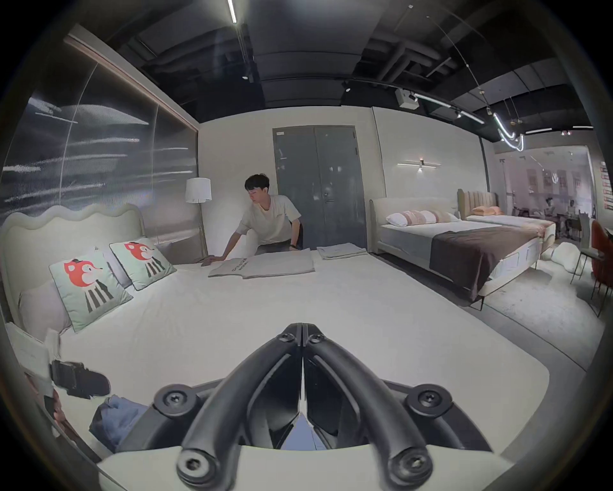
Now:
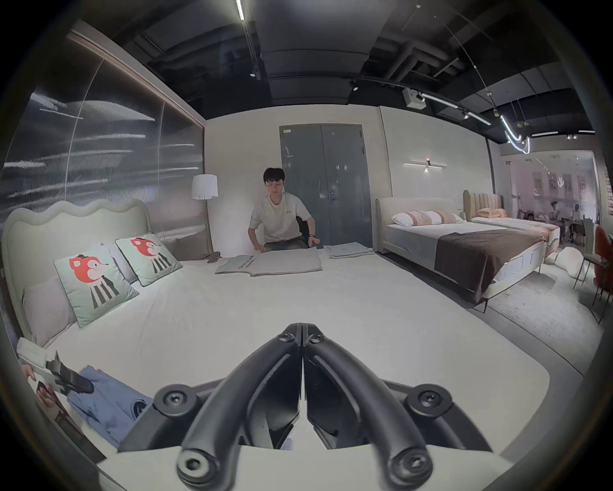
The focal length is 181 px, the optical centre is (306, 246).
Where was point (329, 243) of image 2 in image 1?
[322, 244]
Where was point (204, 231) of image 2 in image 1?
[198, 234]
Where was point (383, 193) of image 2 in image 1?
[377, 194]
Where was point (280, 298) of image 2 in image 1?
[273, 300]
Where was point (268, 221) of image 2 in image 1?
[259, 226]
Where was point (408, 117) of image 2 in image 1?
[401, 117]
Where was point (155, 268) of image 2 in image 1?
[148, 272]
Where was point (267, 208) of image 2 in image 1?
[257, 213]
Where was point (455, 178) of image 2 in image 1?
[449, 177]
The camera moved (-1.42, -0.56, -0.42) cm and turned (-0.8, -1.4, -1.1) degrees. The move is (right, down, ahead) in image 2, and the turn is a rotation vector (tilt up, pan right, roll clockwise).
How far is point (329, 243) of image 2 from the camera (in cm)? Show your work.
In image 1: (322, 244)
Lens distortion: small
Corrected for the turn = (322, 244) rotated by (0.8, 1.4, 1.1) degrees = (327, 242)
Disparity in x = 327 - 329 = -2 px, too small to triangulate
Depth ≈ 306.8 cm
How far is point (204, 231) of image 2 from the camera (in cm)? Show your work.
In image 1: (198, 234)
Lens distortion: too large to triangulate
Depth ≈ 262.2 cm
